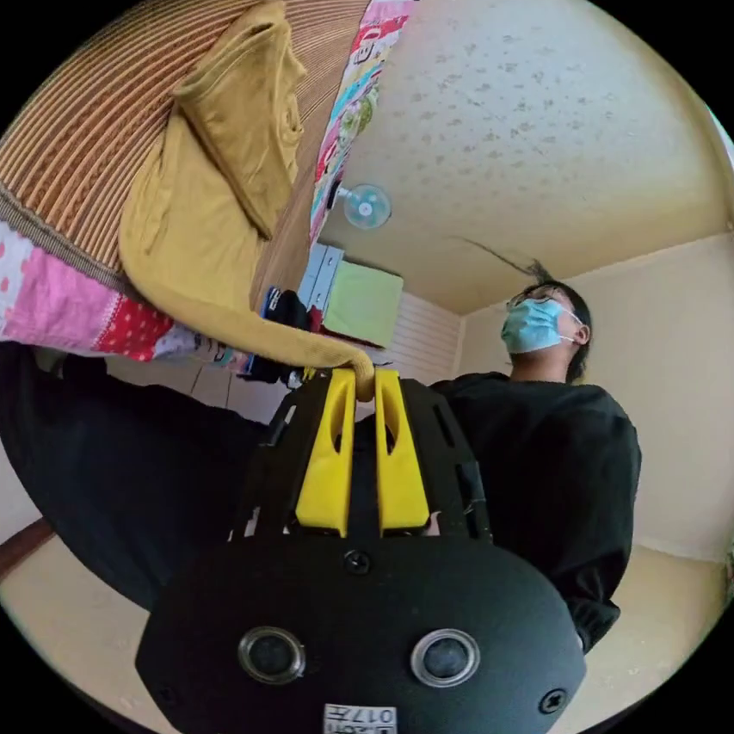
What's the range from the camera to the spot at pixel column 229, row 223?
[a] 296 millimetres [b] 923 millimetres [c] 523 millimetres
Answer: [a] 296 millimetres
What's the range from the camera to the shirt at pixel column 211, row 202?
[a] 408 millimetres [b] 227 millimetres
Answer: [b] 227 millimetres
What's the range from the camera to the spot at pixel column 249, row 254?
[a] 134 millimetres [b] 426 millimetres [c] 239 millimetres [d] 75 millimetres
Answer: [b] 426 millimetres
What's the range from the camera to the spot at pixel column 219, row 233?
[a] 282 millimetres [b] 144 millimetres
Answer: [a] 282 millimetres
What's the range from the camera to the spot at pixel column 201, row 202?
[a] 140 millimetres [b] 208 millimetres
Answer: [b] 208 millimetres
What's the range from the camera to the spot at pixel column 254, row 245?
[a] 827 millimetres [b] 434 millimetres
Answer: [b] 434 millimetres
